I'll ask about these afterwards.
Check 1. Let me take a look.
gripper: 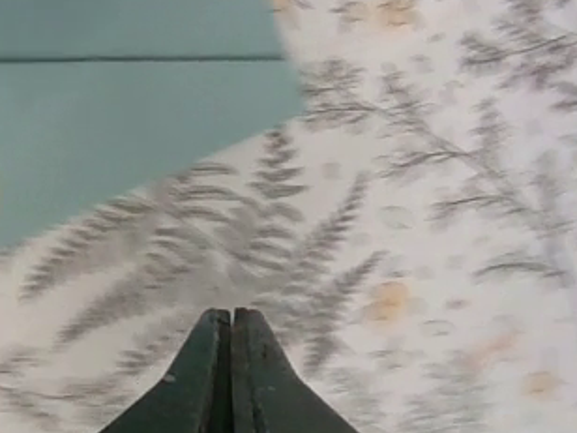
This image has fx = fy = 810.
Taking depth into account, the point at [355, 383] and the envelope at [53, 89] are 14.2 centimeters apart.
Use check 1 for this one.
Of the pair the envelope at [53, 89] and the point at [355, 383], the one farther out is the point at [355, 383].
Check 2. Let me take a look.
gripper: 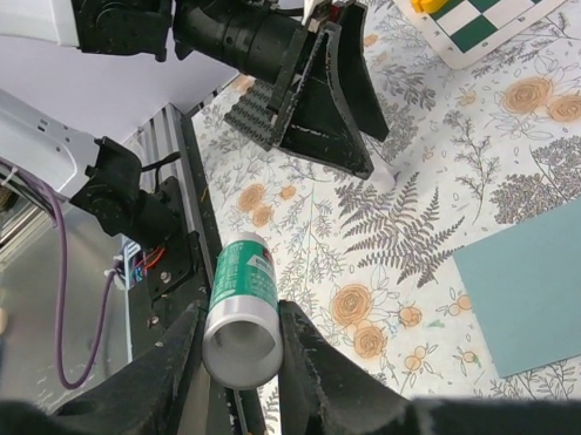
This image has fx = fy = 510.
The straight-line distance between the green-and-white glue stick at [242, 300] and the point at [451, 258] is 32.9 centimeters.
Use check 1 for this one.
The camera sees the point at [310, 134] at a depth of 25.8 centimeters.
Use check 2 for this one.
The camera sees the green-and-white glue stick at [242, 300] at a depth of 12.3 centimeters.
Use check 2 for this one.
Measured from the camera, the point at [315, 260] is 50.2 centimeters away.
